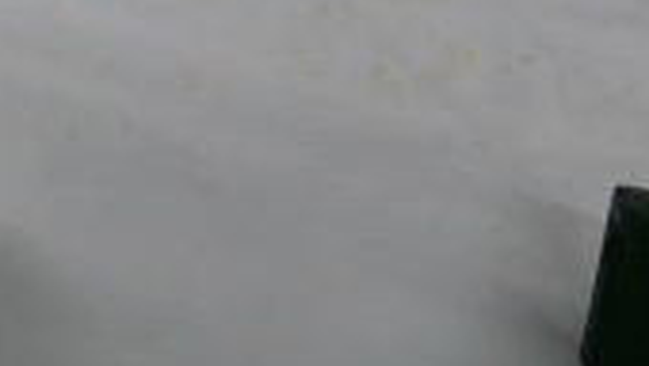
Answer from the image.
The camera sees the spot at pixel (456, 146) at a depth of 125 millimeters.
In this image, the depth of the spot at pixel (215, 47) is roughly 126 millimeters.
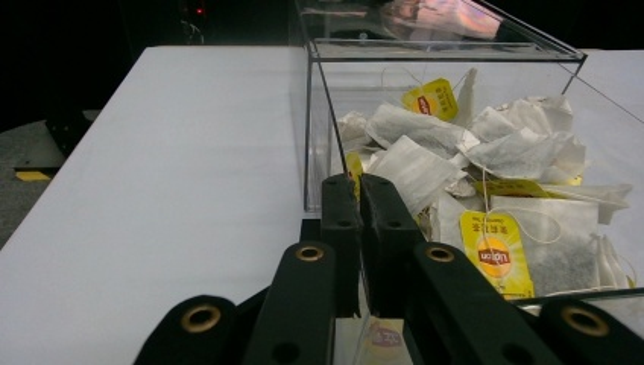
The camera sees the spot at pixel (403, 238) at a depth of 78 millimeters.
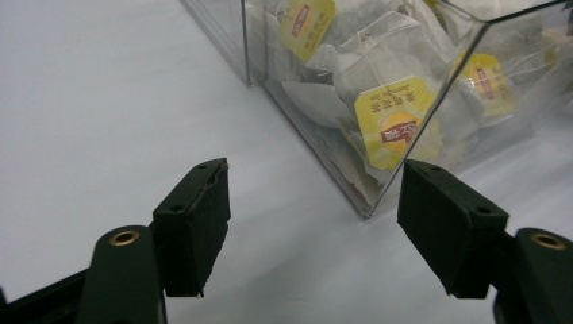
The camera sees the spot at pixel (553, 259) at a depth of 62 millimeters.
